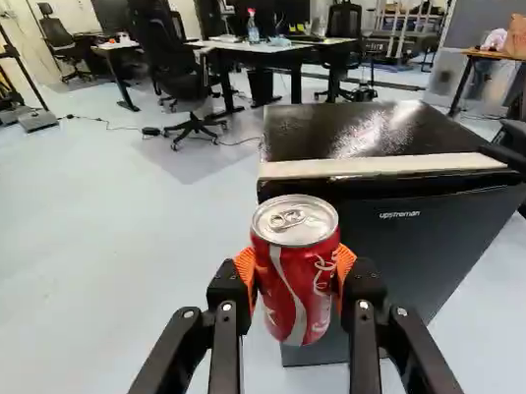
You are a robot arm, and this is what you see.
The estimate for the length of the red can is 110 mm.
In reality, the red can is 49 mm wide.
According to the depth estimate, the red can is 137 mm from the camera.
